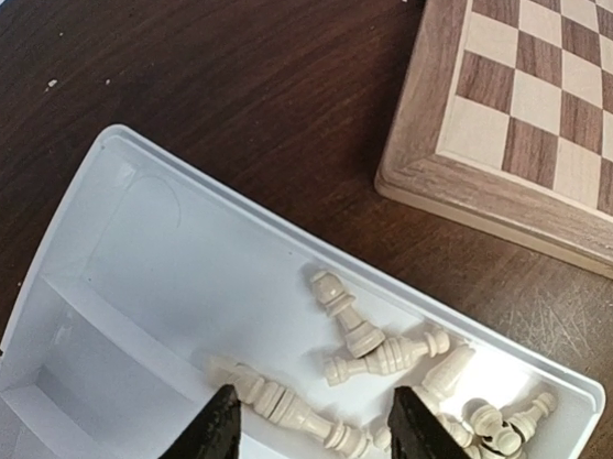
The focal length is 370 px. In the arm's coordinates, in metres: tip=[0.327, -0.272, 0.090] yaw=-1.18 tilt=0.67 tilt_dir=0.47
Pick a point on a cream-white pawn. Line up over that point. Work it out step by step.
Cream-white pawn: at (362, 336)
Spot straight below the gripper: (324, 366)
Gap right in the image ≈ 0.016 m
Gap up in the image ≈ 0.014 m
Image right, in the arm's axes = (cos(yaw), sin(yaw)) = (cos(-1.18), sin(-1.18)) = (0.381, -0.925)
Image up, in the arm's axes = (-sin(yaw), cos(yaw)) = (0.925, 0.381)
Move = gap right × image right + gap up × image up = 0.016 × (0.381, -0.925) + 0.014 × (0.925, 0.381) = (0.019, -0.009) m
Goal = tip + move = (0.327, -0.272) + (0.019, -0.009) = (0.346, -0.281) m
Length of the move = √(0.019² + (-0.009)²) = 0.021 m
Already lined up (within 0.02 m)? 0.021 ≥ 0.02, so no
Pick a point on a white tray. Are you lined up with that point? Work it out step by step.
White tray: at (160, 272)
Spot straight below the gripper: (324, 366)
Gap right in the image ≈ -0.085 m
Gap up in the image ≈ 0.040 m
Image right, in the arm's axes = (cos(yaw), sin(yaw)) = (cos(-1.18), sin(-1.18)) = (0.381, -0.925)
Image up, in the arm's axes = (-sin(yaw), cos(yaw)) = (0.925, 0.381)
Move = gap right × image right + gap up × image up = -0.085 × (0.381, -0.925) + 0.040 × (0.925, 0.381) = (0.005, 0.094) m
Goal = tip + move = (0.327, -0.272) + (0.005, 0.094) = (0.332, -0.178) m
Length of the move = √(0.005² + 0.094²) = 0.094 m
Lined up (within 0.02 m)? 0.094 ≥ 0.02, so no
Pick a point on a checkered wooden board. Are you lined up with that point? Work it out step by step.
Checkered wooden board: at (546, 119)
Spot straight below the gripper: (324, 366)
Gap right in the image ≈ 0.114 m
Gap up in the image ≈ 0.115 m
Image right, in the arm's axes = (cos(yaw), sin(yaw)) = (cos(-1.18), sin(-1.18)) = (0.381, -0.925)
Image up, in the arm's axes = (-sin(yaw), cos(yaw)) = (0.925, 0.381)
Move = gap right × image right + gap up × image up = 0.114 × (0.381, -0.925) + 0.115 × (0.925, 0.381) = (0.150, -0.062) m
Goal = tip + move = (0.327, -0.272) + (0.150, -0.062) = (0.477, -0.334) m
Length of the move = √(0.150² + (-0.062)²) = 0.162 m
Lined up (within 0.02 m)? 0.162 ≥ 0.02, so no
